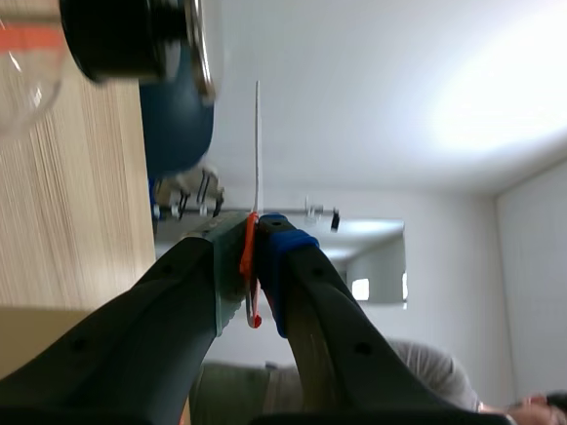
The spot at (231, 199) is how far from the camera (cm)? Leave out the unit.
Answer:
252.4
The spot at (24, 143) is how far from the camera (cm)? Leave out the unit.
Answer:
26.2
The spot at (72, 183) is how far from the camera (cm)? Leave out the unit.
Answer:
32.6
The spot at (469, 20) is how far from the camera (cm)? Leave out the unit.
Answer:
112.3
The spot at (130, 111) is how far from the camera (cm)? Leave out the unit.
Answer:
44.6
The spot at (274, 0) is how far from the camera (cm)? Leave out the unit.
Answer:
107.5
